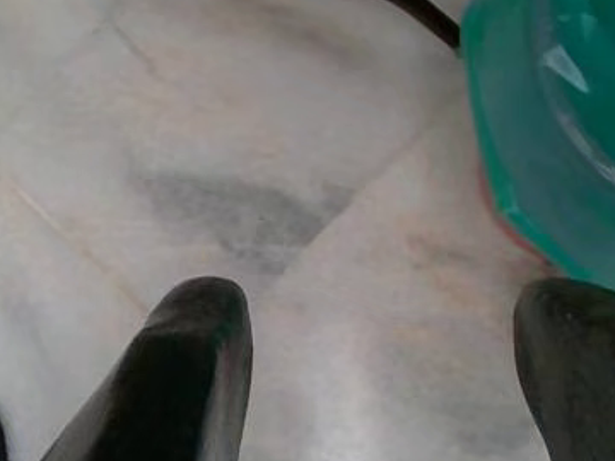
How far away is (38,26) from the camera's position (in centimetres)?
72.8

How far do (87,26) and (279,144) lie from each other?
243 millimetres

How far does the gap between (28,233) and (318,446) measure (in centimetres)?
35.0

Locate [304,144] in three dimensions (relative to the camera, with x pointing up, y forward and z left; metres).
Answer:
(0.087, 0.705, 0.002)

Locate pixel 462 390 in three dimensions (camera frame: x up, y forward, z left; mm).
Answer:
(-150, 647, -146)

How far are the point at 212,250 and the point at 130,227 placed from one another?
0.085 metres

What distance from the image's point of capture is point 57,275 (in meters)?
0.663

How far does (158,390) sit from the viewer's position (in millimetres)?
64

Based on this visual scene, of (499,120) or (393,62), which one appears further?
(393,62)

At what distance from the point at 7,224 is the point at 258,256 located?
0.252 metres

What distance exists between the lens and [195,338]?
0.234 feet

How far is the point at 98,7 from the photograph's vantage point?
73.6 cm

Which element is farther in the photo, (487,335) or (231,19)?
(231,19)

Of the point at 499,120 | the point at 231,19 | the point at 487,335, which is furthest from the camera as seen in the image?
the point at 231,19

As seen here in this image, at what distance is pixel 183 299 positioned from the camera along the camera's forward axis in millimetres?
85

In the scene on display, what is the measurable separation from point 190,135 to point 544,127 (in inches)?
14.82

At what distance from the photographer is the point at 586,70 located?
1.387 feet

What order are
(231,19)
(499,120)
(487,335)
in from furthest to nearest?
(231,19) > (487,335) > (499,120)

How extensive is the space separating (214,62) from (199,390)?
27.25 inches

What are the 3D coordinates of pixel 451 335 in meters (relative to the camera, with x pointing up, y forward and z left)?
(-0.101, 0.660, -0.139)

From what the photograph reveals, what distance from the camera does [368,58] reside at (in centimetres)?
72.9

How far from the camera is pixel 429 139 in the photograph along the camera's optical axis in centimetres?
70.9

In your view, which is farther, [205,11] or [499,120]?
[205,11]
